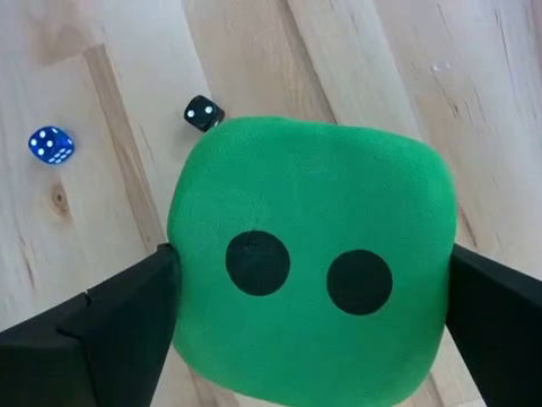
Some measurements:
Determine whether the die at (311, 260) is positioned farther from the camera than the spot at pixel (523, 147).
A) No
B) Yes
A
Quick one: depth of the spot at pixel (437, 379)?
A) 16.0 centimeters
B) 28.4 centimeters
A
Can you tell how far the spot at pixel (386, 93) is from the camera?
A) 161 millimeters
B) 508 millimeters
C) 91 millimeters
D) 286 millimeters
A
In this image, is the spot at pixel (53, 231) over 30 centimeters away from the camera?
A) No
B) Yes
A
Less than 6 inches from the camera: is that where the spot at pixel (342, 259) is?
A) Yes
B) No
A
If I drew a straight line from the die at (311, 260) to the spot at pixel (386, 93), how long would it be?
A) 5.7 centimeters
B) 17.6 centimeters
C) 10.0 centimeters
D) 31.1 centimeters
C
